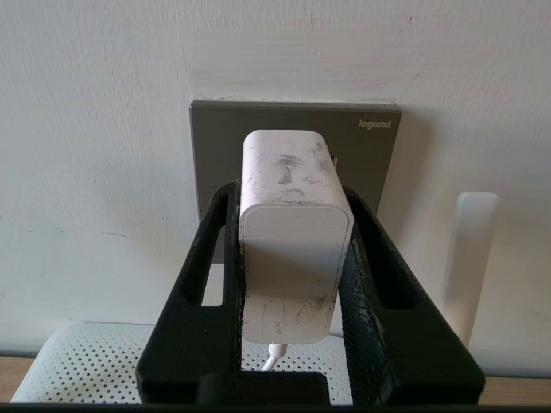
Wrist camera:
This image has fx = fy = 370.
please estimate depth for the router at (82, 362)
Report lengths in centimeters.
22.1cm
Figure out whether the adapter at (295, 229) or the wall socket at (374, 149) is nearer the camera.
the adapter
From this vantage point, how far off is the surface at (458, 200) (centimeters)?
19.3cm
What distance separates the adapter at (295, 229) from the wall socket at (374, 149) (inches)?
3.4in
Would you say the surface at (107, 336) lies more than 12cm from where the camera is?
yes
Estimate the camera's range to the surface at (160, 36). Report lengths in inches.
5.8in
